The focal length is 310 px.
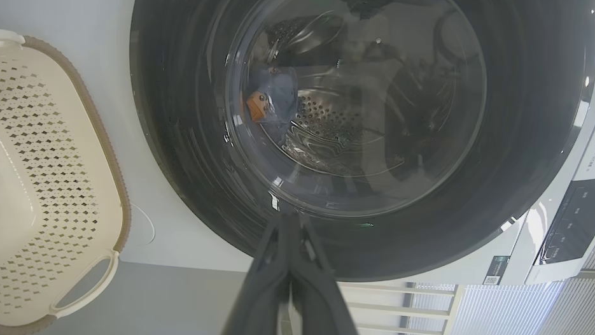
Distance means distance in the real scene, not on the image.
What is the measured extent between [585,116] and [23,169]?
702mm

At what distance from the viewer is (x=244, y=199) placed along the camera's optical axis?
1.323 feet

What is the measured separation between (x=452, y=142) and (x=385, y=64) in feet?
0.409

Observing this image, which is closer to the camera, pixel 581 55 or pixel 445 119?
pixel 581 55

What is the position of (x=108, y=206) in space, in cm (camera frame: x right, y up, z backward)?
(-27.7, -5.7, -45.0)

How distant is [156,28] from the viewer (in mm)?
310

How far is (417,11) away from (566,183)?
264 millimetres

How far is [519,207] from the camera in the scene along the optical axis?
1.099ft

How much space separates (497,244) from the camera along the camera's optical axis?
0.418m

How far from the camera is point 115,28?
0.354m

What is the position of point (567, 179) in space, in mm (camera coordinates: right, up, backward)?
(311, -14, -347)

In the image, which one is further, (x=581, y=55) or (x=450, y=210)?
(x=450, y=210)

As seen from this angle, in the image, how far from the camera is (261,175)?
427 mm

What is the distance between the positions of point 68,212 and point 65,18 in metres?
0.273

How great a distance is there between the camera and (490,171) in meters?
0.340

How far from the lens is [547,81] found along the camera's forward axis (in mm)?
277

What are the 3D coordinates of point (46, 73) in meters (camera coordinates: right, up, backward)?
(-0.297, 0.111, -0.356)

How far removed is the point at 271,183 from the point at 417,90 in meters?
0.223

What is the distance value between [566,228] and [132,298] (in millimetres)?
761

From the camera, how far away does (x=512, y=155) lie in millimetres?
324
